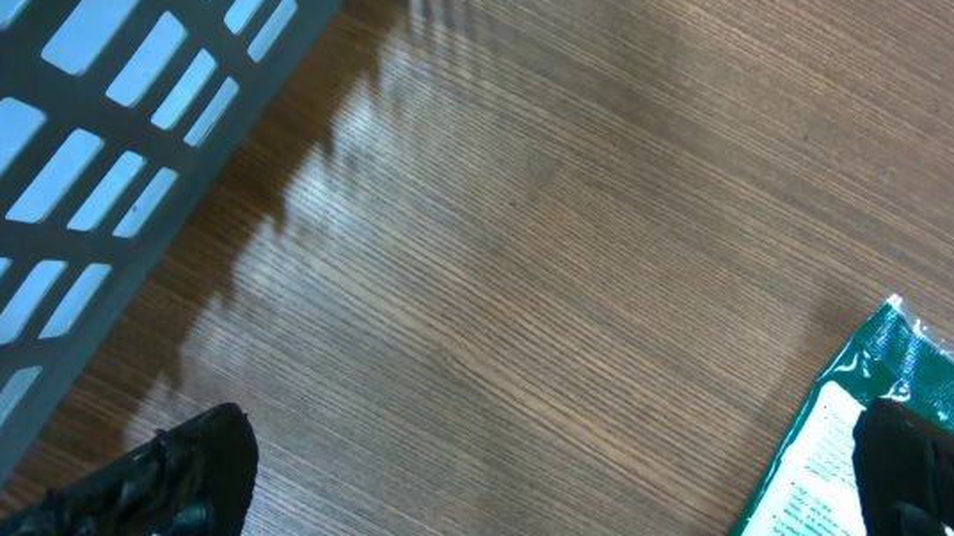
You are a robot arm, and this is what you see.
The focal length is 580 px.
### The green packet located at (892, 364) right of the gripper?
yes

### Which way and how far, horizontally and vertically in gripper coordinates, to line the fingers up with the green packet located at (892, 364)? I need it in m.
right: 0.147, down: 0.089

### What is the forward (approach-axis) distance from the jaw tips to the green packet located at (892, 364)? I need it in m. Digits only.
0.128

